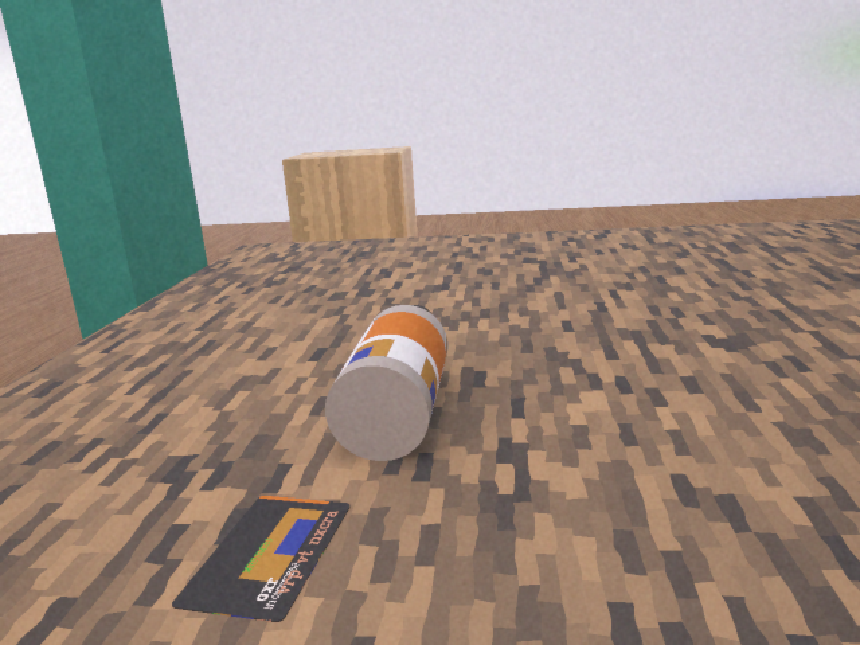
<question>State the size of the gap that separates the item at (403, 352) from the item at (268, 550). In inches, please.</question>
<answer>around 1.7 inches</answer>
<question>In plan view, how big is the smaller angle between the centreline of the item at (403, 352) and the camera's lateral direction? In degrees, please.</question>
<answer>around 83 deg</answer>
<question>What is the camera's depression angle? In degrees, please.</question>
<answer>around 19 deg</answer>
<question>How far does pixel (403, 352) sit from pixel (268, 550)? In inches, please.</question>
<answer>around 5.4 inches</answer>
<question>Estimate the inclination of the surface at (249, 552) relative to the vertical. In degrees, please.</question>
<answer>around 90 deg</answer>
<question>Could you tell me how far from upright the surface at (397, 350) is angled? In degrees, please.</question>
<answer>around 72 deg</answer>
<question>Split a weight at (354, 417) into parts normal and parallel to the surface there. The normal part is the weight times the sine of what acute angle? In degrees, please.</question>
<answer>around 0 deg</answer>
